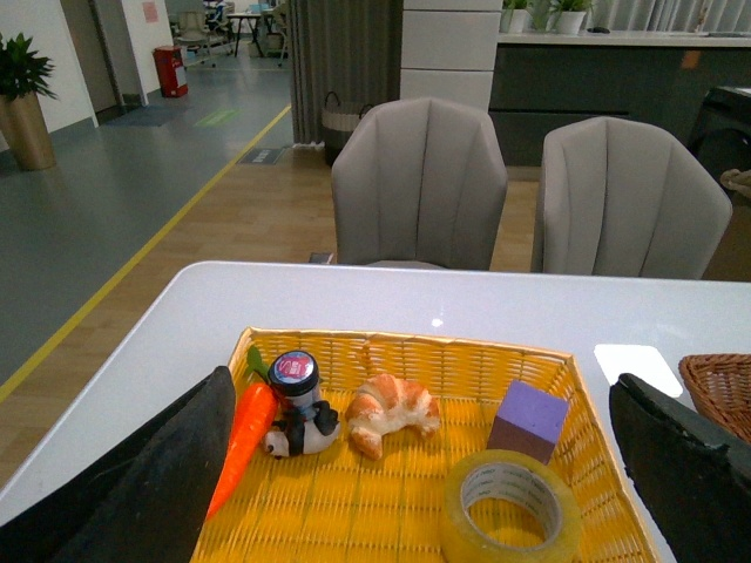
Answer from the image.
If this photo were flipped left-to-right, on which side would the tape appear, left or right?
[1] right [2] left
2

If the image were flipped top-to-bottom, would the carrot lie to the left or right of the tape?
[1] left [2] right
1

Is less or more of the carrot found on the photo's right half than on its left half?
[1] less [2] more
1

